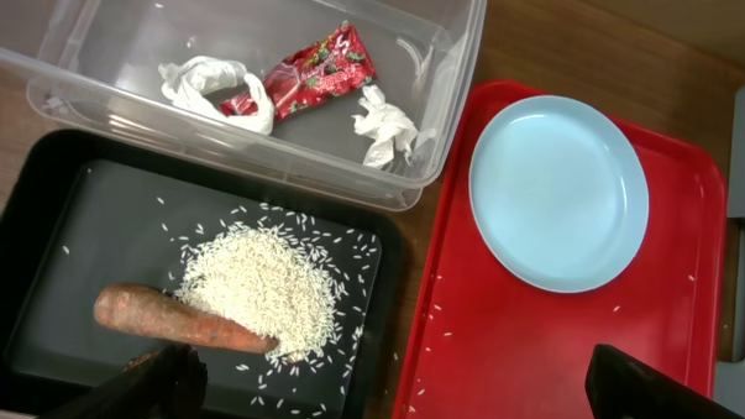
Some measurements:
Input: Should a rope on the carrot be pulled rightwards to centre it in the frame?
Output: Yes
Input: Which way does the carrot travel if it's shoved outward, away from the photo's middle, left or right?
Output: Left
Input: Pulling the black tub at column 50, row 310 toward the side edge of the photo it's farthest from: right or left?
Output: Right
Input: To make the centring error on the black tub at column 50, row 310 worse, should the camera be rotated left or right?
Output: Right
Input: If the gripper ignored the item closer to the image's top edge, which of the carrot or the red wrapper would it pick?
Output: The carrot
